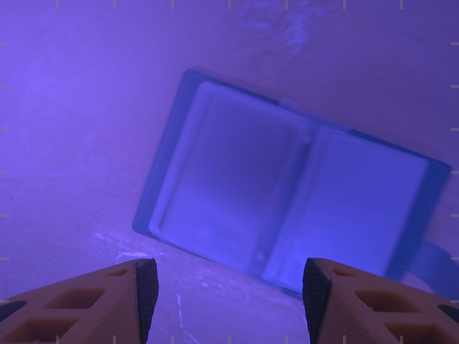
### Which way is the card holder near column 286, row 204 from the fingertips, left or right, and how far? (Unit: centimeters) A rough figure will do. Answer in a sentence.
That's 3 centimeters right.

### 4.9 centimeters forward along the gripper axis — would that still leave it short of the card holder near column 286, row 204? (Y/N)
Y.

